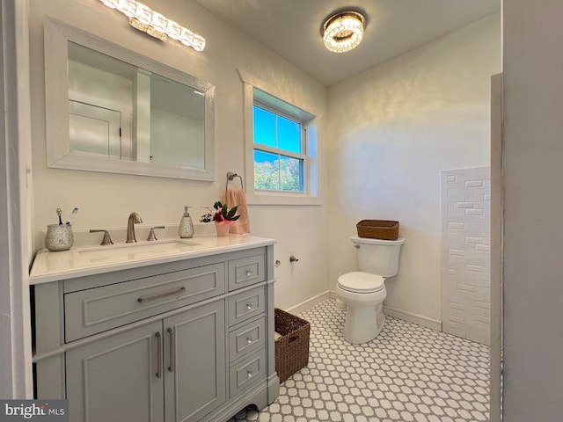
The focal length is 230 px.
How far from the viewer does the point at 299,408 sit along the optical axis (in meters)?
1.23

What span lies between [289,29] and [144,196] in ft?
5.41

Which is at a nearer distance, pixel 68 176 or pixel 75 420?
pixel 75 420

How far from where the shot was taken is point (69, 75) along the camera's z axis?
112 centimetres

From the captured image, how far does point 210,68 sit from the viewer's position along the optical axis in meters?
1.62

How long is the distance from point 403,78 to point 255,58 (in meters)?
1.36

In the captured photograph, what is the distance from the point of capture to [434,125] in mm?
1951

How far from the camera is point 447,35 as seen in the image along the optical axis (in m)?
1.87

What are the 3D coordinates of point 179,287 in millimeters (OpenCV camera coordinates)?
(-416, 309, 929)

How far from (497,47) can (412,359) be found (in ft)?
7.60

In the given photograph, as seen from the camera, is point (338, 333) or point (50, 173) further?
point (338, 333)

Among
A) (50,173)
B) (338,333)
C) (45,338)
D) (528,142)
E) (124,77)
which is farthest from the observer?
(338,333)

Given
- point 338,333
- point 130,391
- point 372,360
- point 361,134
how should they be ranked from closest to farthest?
point 130,391 → point 372,360 → point 338,333 → point 361,134

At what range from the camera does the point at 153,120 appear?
1399 millimetres

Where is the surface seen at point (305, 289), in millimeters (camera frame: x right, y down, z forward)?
(250, 813, 2365)

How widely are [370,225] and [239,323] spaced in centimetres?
162

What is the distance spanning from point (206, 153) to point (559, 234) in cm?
161

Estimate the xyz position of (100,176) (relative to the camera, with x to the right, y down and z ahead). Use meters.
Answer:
(-0.94, -0.18, 1.19)

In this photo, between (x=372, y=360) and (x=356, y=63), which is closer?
(x=372, y=360)

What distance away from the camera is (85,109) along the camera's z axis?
3.83 feet

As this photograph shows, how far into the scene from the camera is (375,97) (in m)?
2.28

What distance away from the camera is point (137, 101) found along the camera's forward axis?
134cm

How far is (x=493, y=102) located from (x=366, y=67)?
86.8 inches
